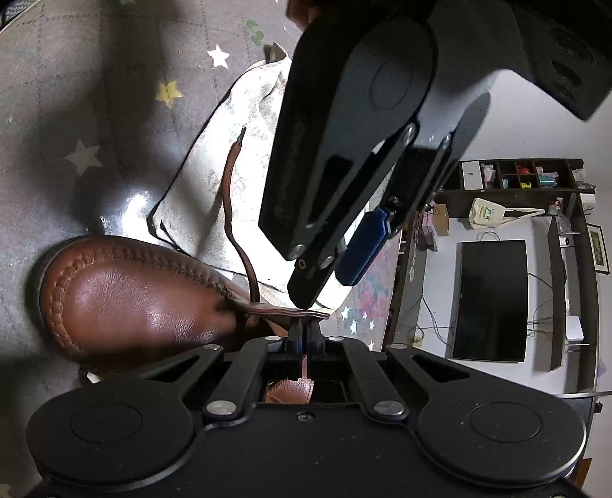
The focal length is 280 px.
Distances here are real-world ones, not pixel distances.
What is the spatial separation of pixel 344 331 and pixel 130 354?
12.21 inches

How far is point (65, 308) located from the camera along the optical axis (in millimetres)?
84

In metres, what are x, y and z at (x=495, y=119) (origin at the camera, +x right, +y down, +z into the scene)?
(1.515, -1.086, 1.718)

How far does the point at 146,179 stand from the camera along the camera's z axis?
0.514ft

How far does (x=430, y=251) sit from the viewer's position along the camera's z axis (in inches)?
96.27

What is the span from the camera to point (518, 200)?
75.91 inches

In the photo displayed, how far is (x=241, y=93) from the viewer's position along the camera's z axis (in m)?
0.216

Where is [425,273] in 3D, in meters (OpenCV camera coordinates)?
(1.060, 0.162, 2.382)

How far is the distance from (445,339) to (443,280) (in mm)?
523

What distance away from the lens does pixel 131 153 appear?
0.477 feet

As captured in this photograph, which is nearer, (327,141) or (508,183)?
(327,141)

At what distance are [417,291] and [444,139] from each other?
226.4cm

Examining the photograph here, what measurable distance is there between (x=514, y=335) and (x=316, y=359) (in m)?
2.311

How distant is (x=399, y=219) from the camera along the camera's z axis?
0.134 metres

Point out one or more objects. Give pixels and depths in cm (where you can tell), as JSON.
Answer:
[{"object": "brown leather shoe", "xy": [134, 303], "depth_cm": 10.9}, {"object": "white cloth", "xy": [199, 192], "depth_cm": 19.0}, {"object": "grey star-patterned mat", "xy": [77, 96]}]

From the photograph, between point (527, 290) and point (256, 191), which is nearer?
point (256, 191)

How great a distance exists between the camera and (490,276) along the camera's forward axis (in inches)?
78.49

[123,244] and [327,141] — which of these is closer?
[327,141]
